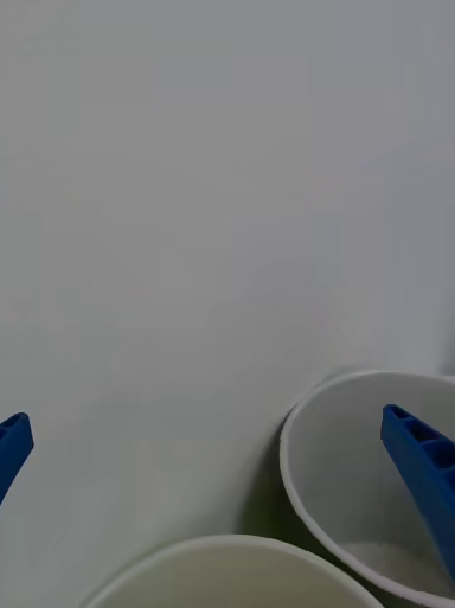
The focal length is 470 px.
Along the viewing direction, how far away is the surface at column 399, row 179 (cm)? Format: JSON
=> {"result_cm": 42.1}
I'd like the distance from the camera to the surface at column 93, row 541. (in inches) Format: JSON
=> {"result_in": 10.2}
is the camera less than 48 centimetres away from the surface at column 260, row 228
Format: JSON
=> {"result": true}
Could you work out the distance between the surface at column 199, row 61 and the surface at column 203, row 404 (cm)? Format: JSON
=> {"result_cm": 20.2}
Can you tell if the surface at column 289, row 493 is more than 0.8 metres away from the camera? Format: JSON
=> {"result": false}
